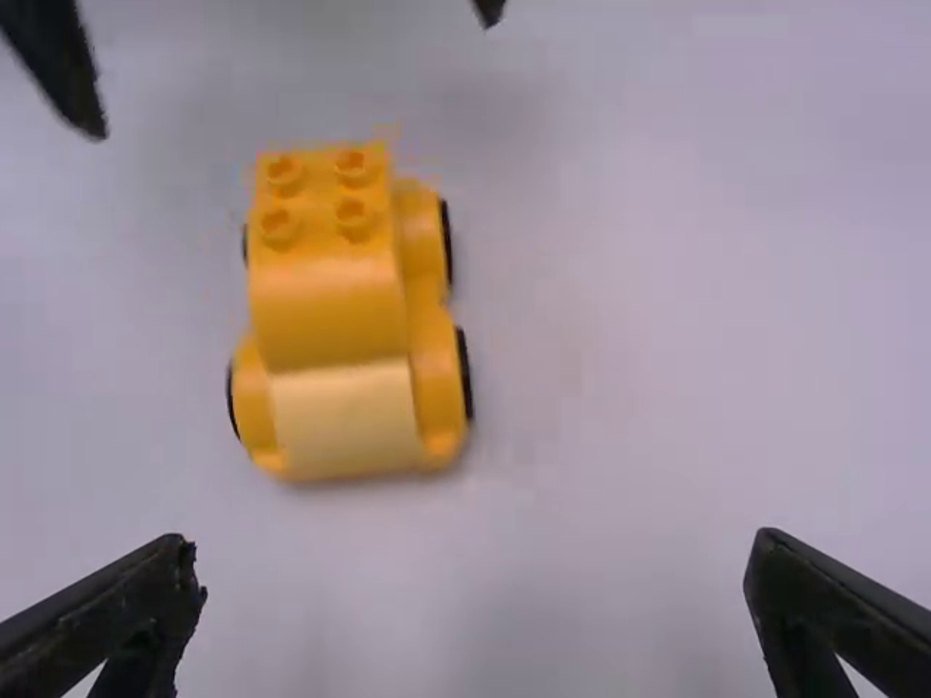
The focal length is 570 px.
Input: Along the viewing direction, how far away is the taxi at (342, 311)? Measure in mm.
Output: 126 millimetres.
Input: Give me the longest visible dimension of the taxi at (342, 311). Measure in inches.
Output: 3.4 inches end to end.
